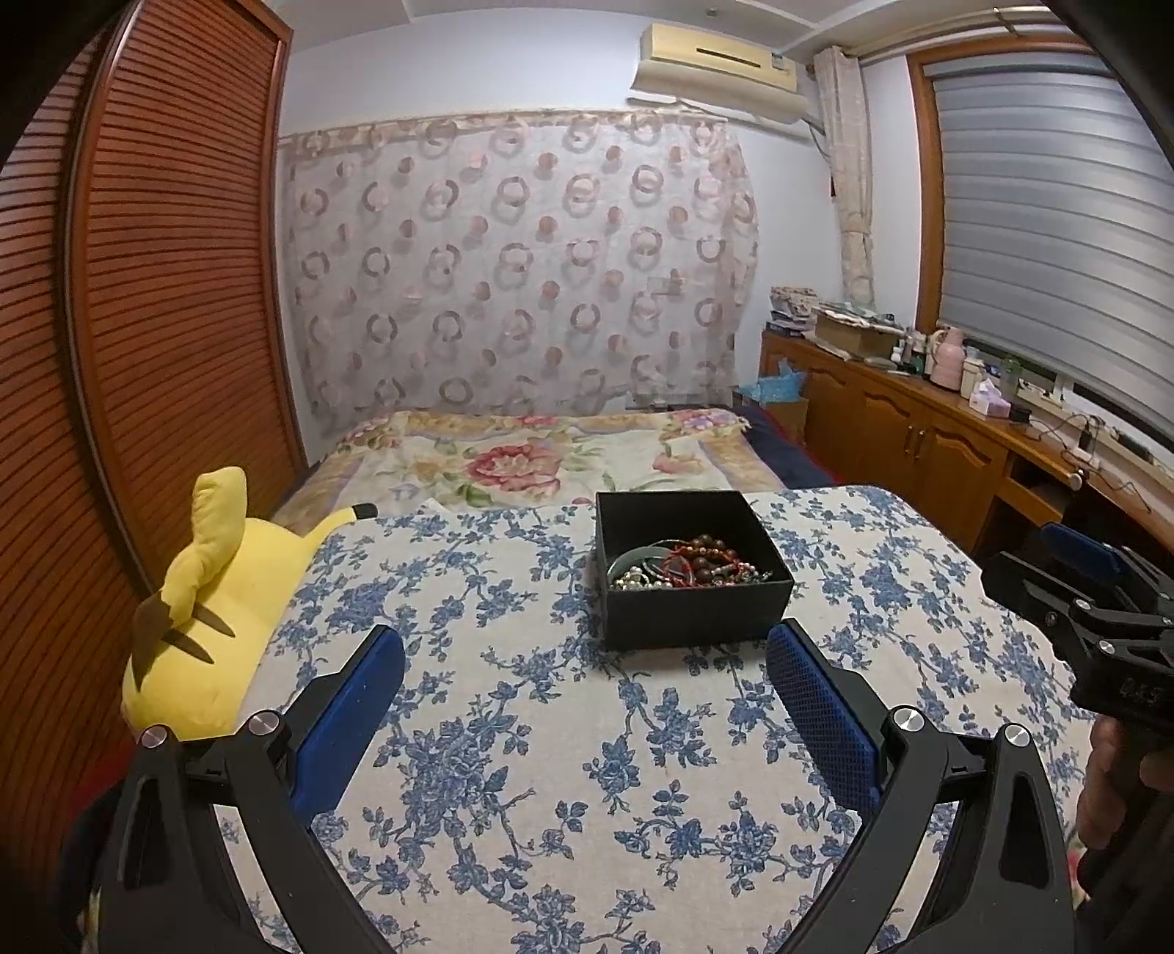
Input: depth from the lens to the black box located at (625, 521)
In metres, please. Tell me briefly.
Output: 0.390 meters.
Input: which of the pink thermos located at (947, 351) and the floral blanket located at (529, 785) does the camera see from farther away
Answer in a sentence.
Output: It's the pink thermos.
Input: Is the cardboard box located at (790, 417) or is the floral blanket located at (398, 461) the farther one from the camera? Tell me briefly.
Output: Farther: the cardboard box
